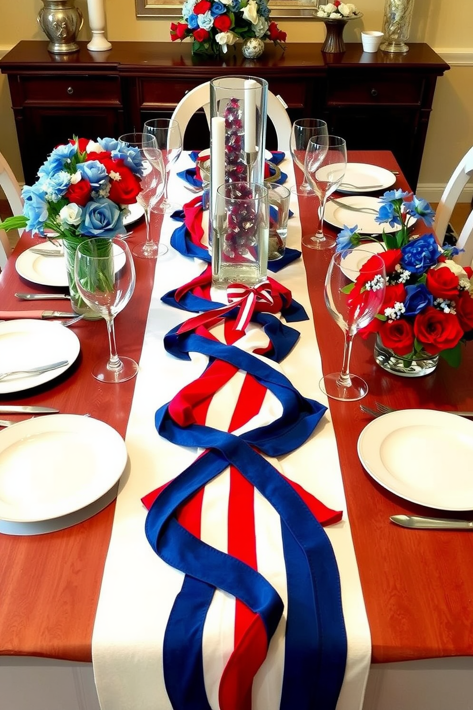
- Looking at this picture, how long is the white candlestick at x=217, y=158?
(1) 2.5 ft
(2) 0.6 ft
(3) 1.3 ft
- (2) 0.6 ft
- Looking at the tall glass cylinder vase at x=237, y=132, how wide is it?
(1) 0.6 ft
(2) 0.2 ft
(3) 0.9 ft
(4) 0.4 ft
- (4) 0.4 ft
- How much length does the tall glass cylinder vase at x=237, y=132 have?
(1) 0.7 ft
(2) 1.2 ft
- (2) 1.2 ft
